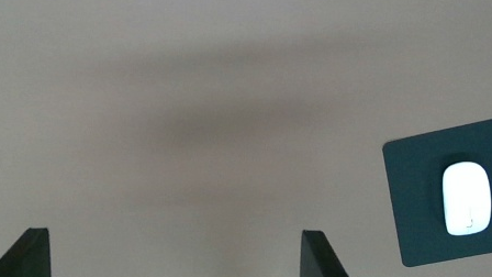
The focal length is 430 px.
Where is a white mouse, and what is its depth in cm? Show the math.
Pixel: (466, 198)
Endpoints: (443, 200), (490, 196)
Apparent size = √((490 - 443)² + (200 - 196)²) = 47 px
True size ≈ 6.0 cm
Depth = focal length × true size / apparent size = 430 × 6.0 / 47 = 54.9 cm
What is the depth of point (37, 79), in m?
0.583
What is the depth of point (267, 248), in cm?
63.1
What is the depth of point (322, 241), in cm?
13.9
